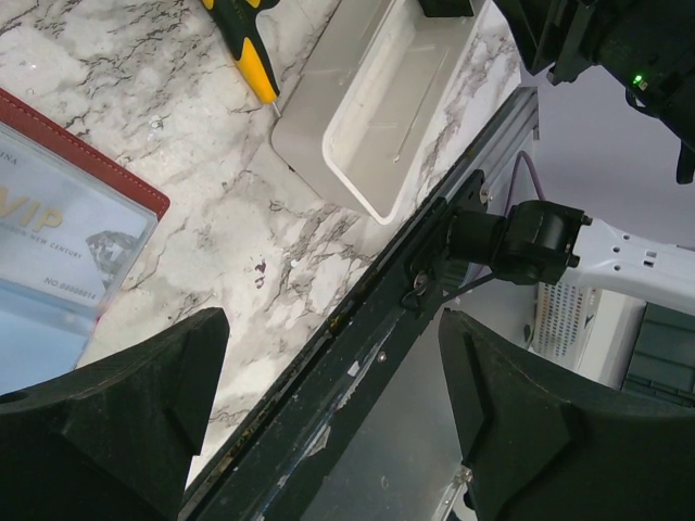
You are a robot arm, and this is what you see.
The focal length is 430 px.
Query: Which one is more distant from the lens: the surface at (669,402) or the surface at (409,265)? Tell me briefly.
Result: the surface at (669,402)
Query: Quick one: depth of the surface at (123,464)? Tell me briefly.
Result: Somewhere near 8.3cm.
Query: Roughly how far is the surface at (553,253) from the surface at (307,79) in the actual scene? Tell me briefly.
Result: 29.4cm
